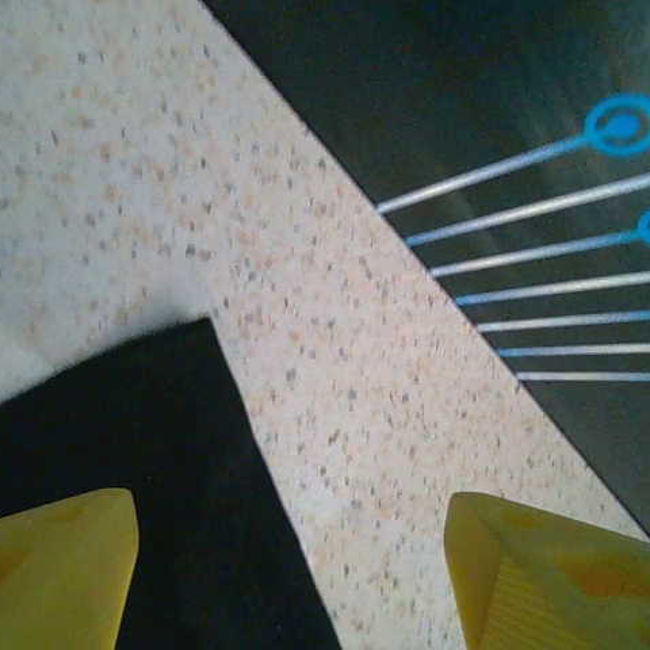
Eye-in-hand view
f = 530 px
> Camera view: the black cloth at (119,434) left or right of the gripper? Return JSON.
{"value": "left"}
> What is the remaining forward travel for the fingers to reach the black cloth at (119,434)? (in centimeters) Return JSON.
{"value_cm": 4.4}
